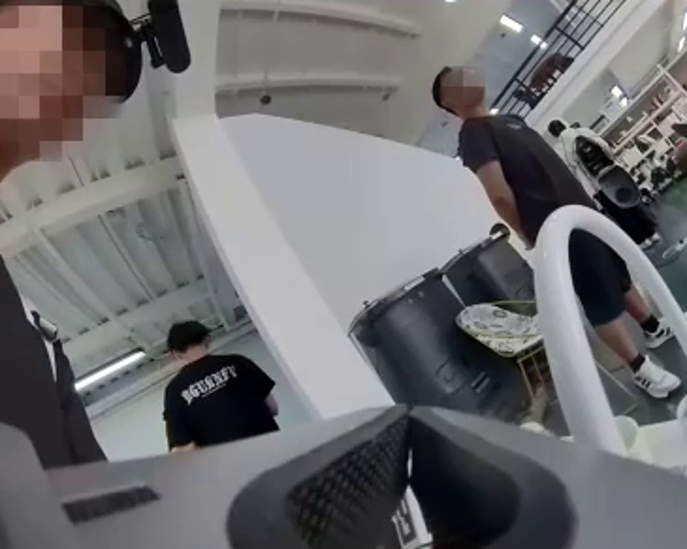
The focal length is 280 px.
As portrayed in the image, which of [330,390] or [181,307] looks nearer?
[330,390]

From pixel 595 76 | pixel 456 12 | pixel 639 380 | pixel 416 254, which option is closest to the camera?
pixel 639 380

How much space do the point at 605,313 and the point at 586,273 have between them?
0.18 metres

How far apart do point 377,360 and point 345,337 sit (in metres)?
0.45

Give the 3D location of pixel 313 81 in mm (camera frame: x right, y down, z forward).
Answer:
(-755, -3838, 5209)

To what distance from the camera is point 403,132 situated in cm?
690.9

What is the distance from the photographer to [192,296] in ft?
10.42

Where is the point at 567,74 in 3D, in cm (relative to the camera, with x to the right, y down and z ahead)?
(367.3, -358.9, 333.9)

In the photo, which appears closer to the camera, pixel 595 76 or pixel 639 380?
pixel 639 380

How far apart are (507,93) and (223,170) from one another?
622.1 cm

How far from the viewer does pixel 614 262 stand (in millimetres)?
802

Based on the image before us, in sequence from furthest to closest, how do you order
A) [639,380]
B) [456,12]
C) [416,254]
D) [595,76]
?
1. [456,12]
2. [595,76]
3. [416,254]
4. [639,380]

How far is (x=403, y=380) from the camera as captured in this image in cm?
128.5

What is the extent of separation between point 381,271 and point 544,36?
582.1cm

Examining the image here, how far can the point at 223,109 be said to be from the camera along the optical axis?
4923mm

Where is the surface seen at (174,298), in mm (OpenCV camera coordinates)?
(-1856, 251, 3042)

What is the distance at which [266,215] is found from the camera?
121.1cm

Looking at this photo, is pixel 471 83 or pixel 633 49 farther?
pixel 633 49

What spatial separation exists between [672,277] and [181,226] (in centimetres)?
372.8

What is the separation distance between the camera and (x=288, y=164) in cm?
259.7

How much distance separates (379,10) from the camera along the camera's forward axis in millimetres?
4465

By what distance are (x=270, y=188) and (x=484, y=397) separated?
2.19 m

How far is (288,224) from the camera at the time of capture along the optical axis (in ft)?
7.29
